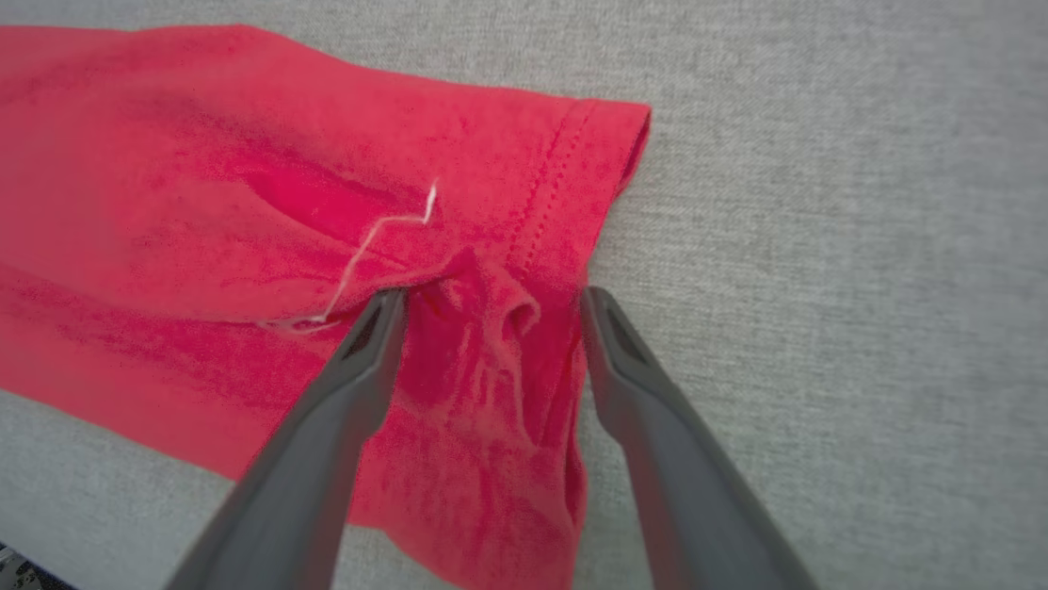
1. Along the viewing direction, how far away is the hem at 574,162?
0.106 m.
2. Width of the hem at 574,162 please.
0.017 m.
